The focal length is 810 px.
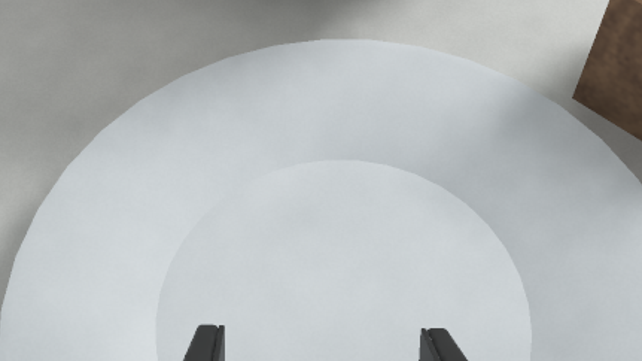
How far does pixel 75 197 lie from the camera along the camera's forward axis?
0.227 meters

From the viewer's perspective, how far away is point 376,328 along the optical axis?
215 millimetres

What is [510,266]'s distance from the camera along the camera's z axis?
0.225 m

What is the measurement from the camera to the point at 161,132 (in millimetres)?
241

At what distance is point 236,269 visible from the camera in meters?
0.225

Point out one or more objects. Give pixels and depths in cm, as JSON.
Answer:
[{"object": "plate", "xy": [349, 264], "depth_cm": 22.6}]

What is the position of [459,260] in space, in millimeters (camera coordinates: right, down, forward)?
(38, 22, 226)

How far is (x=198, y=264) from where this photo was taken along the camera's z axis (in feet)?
0.742

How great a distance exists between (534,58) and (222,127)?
107mm

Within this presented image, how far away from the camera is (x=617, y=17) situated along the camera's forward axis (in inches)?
8.99

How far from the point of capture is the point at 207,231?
0.232 m

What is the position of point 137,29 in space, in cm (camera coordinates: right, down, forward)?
(-6.5, -5.3, 28.3)

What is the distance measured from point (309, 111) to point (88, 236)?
76 mm
